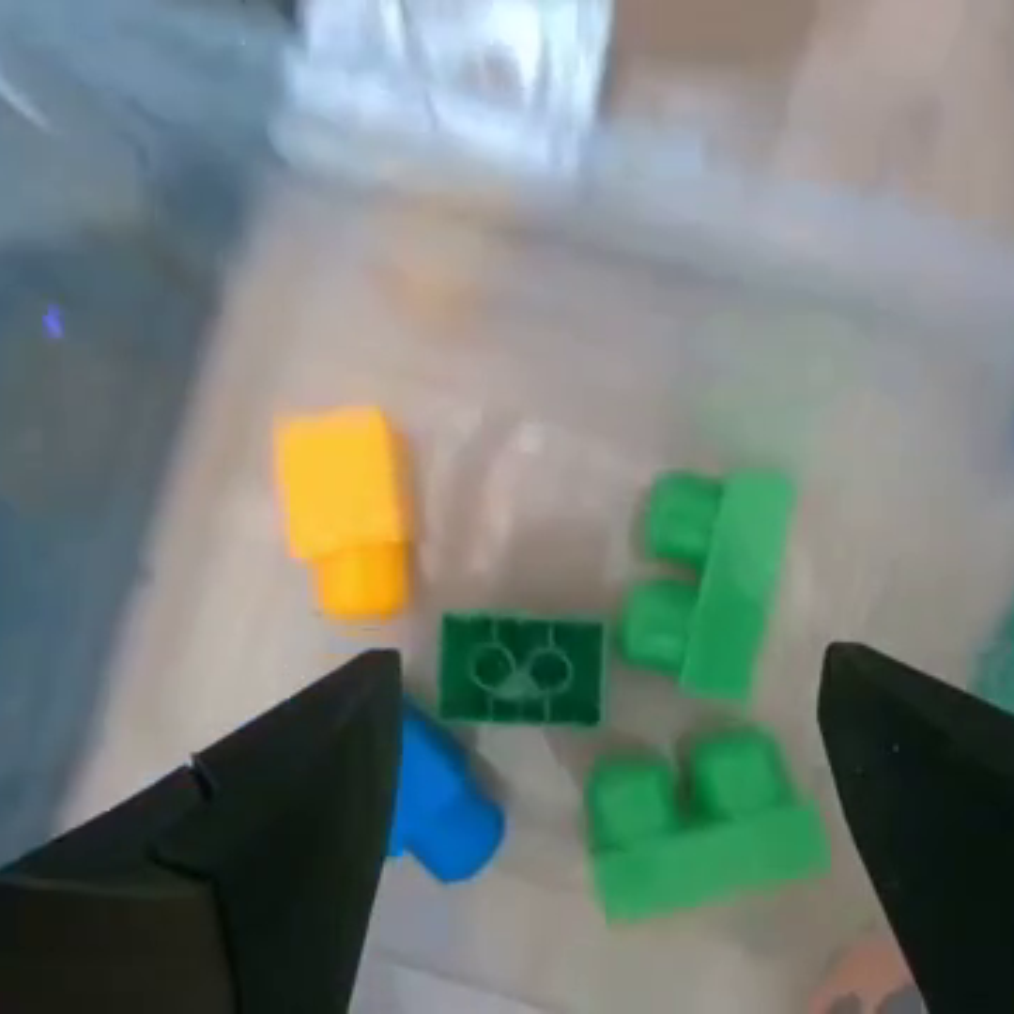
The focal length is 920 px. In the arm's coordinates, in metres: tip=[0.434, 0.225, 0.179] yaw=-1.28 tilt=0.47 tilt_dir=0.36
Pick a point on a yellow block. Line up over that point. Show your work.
Yellow block: pixel (345, 508)
Where the gripper would land: (580, 646)
Error right in the picture: about -0.065 m
Error up in the picture: about 0.038 m
Picture right, in the arm's axes = (cos(yaw), sin(yaw)) = (cos(-1.28), sin(-1.28)) = (0.287, -0.958)
Picture up, in the arm's axes = (-sin(yaw), cos(yaw)) = (0.958, 0.287)
Move = error right * picture right + error up * picture up = -0.065 * (0.287, -0.958) + 0.038 * (0.958, 0.287) = (0.018, 0.073) m
Target = tip + move = (0.434, 0.225) + (0.018, 0.073) = (0.452, 0.298) m
Length of the move = sqrt(0.018^2 + 0.073^2) = 0.075 m
Already lined up (within 0.02 m)? 0.075 >= 0.02, so no
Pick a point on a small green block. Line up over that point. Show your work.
Small green block: pixel (522, 671)
Where the gripper would land: (580, 646)
Error right in the picture: about -0.016 m
Error up in the picture: about -0.007 m
Picture right, in the arm's axes = (cos(yaw), sin(yaw)) = (cos(-1.28), sin(-1.28)) = (0.287, -0.958)
Picture up, in the arm's axes = (-sin(yaw), cos(yaw)) = (0.958, 0.287)
Move = error right * picture right + error up * picture up = -0.016 * (0.287, -0.958) + (-0.007) * (0.958, 0.287) = (-0.011, 0.013) m
Target = tip + move = (0.434, 0.225) + (-0.011, 0.013) = (0.423, 0.238) m
Length of the move = sqrt((-0.011)^2 + 0.013^2) = 0.017 m
Already lined up (within 0.02 m)? 0.017 < 0.02, so yes
